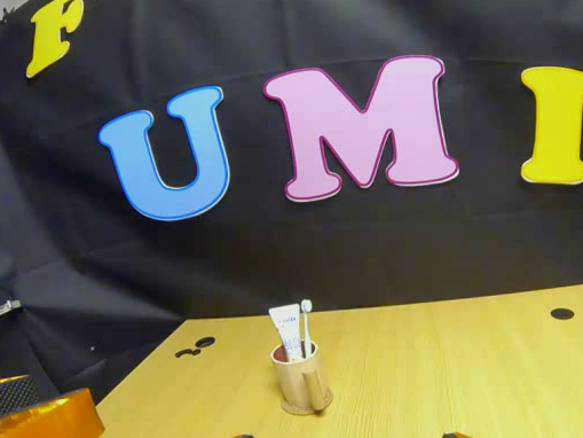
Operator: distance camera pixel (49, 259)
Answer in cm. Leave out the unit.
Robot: 88
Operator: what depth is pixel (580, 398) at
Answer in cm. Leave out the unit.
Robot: 35
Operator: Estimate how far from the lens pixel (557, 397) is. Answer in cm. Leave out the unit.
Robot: 37
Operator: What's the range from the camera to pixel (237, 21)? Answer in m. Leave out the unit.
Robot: 0.67
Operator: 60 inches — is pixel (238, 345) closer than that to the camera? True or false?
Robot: True.
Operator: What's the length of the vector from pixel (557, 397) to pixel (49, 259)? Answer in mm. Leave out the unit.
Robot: 1208
